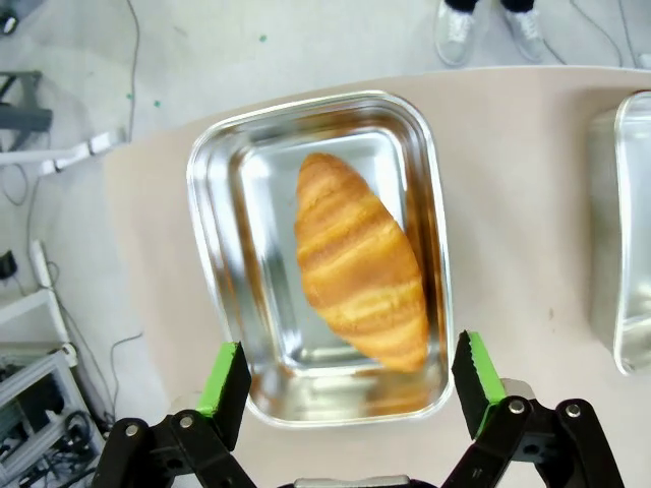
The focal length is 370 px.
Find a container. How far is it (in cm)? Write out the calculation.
Position in the image: (209, 244)
Endpoints: (205, 277), (447, 246)
Span in pixels = √((447 − 205)² + (277 − 246)²) = 244 px
Real span ≈ 13.0 cm
Distance = focal length × real span / span in pixels = 370 × 13.0 / 244 = 19.7 cm
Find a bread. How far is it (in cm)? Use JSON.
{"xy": [359, 263], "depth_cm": 19.4}
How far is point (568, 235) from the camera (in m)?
0.216
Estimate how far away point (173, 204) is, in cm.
24.8
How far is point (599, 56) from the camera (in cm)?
82.2
